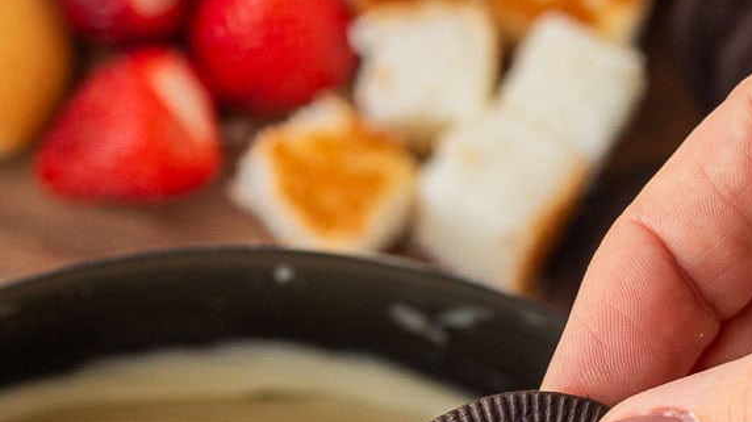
1. the pound cake cube at column 326, row 180, width
29 mm
2. Find the depth of the pound cake cube at column 326, row 180.
364 mm
